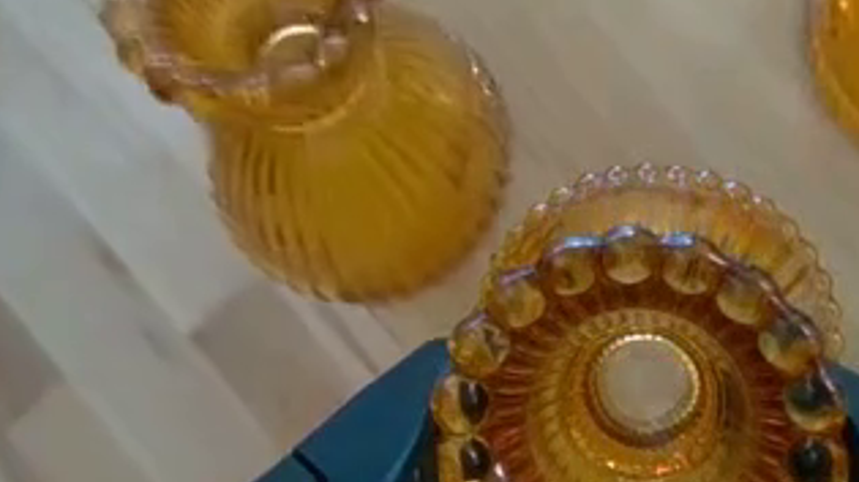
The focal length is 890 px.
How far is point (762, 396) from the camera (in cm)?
8.3
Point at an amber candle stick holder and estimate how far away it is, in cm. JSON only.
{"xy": [639, 412], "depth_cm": 8.6}
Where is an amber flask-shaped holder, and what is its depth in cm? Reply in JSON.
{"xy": [347, 69], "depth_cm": 12.7}
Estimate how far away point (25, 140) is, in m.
0.355
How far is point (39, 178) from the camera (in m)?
0.352
